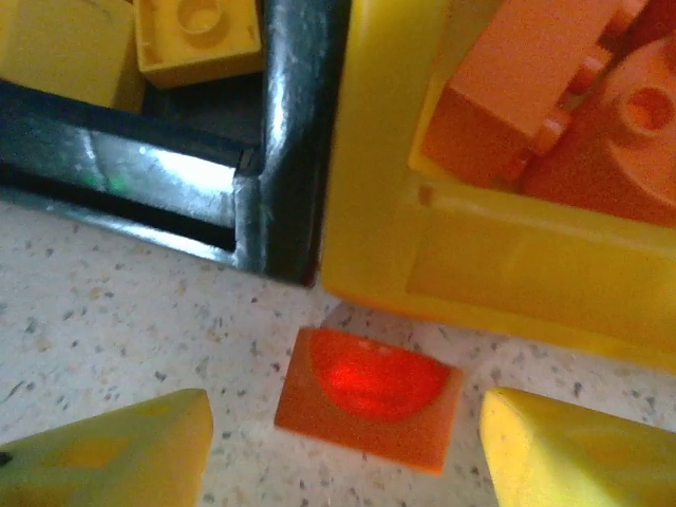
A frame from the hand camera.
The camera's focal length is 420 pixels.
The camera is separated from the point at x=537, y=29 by 8 centimeters.
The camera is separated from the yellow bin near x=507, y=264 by 6 centimeters.
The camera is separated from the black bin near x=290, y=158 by 6 centimeters.
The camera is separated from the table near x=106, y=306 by 11 centimeters.
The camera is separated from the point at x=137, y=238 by 8 centimeters.
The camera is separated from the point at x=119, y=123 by 7 centimeters.
